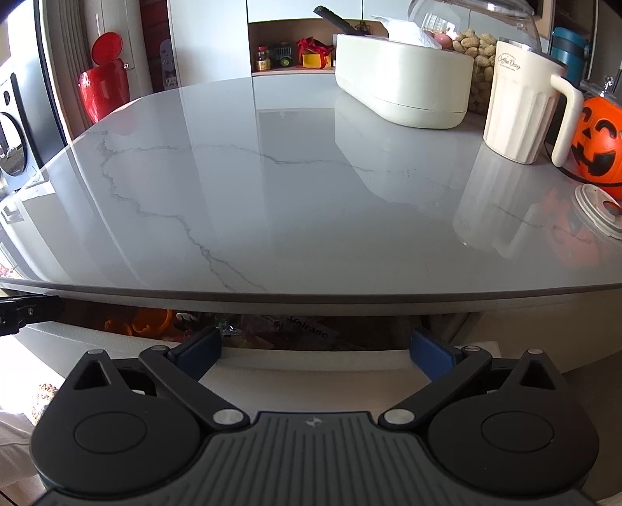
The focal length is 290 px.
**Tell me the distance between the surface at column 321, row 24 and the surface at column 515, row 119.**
Approx. 140.2 cm.

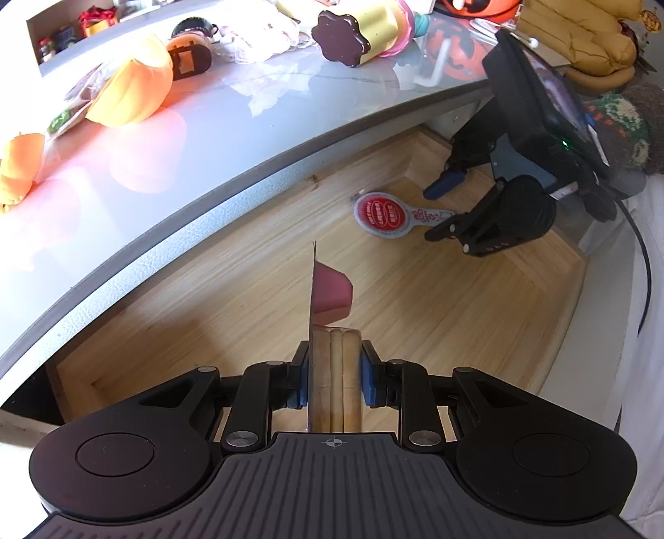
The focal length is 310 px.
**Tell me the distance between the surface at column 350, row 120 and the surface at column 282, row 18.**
Approx. 9.9 cm.

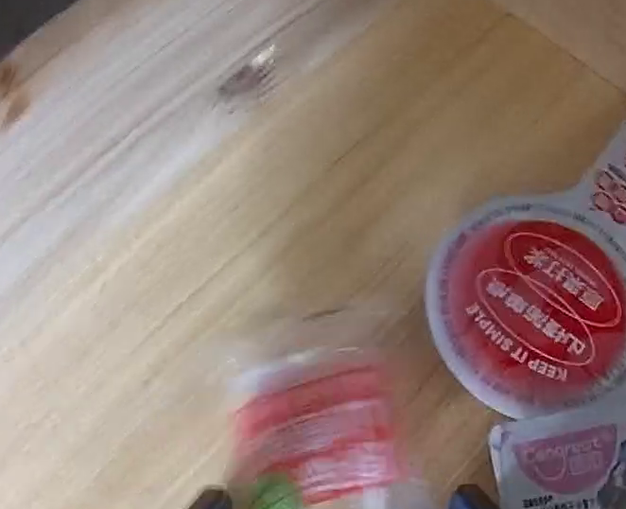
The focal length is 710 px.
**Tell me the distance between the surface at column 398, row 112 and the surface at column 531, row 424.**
Approx. 9.3 cm.

